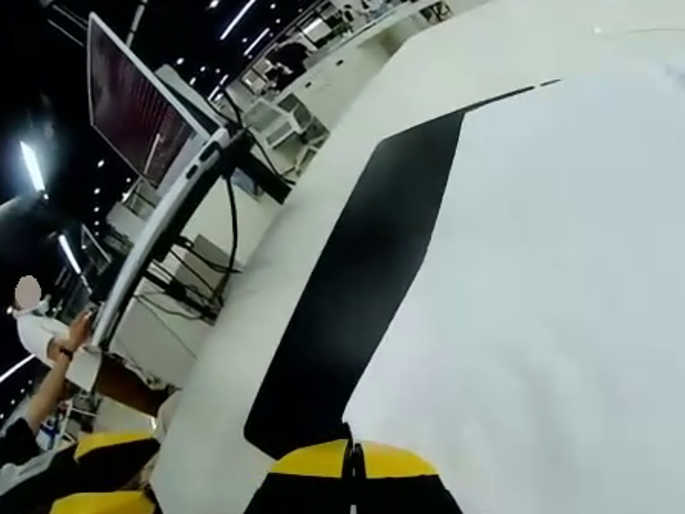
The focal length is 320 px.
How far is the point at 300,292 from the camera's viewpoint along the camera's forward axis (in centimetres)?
25.9

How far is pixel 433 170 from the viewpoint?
23.7cm

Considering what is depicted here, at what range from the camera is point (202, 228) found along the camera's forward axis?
1.756m

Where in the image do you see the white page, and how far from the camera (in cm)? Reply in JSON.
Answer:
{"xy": [609, 282], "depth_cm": 9.4}

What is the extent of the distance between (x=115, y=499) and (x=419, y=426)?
0.123 m

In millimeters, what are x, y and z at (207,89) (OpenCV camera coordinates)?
(-2218, -2871, 4538)

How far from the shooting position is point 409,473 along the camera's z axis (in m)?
0.071

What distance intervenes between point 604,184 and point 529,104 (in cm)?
12.0

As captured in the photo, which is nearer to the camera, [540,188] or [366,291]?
[540,188]

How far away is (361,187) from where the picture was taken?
0.305m

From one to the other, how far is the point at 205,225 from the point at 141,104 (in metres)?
1.536

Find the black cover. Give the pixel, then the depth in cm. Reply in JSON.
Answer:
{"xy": [364, 268], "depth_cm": 21.8}

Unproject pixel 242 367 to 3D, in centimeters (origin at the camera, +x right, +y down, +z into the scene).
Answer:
(-8.5, 9.1, 25.0)

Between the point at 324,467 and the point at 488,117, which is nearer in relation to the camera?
the point at 324,467

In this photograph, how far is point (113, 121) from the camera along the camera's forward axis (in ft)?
1.287

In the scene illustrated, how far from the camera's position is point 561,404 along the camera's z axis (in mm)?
82

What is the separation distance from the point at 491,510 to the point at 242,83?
5.846 meters

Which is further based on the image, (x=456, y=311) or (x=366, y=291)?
(x=366, y=291)

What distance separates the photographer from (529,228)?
14.0 cm
